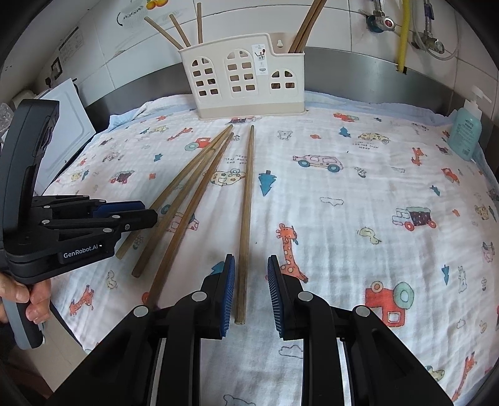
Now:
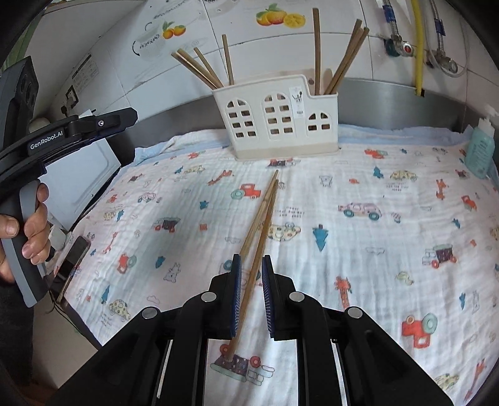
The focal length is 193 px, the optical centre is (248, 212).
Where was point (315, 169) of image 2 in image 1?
[275, 125]
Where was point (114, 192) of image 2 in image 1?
[85, 157]
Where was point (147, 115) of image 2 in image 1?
[123, 82]
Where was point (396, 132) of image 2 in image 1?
[373, 105]
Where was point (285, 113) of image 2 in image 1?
[247, 70]
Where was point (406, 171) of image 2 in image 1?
[377, 134]
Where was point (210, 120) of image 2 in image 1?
[182, 86]
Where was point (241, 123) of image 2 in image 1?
[205, 81]
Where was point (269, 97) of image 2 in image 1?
[232, 55]
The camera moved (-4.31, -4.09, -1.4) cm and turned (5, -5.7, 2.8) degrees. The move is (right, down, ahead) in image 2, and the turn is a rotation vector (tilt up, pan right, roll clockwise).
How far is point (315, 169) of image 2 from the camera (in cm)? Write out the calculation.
Match in image 1: (275, 125)
Lens distortion: too large to triangulate
Depth by eye ≈ 28.1 cm
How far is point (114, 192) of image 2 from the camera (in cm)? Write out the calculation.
Match in image 1: (85, 157)
Lens distortion: too large to triangulate
Depth by eye ≈ 42.4 cm
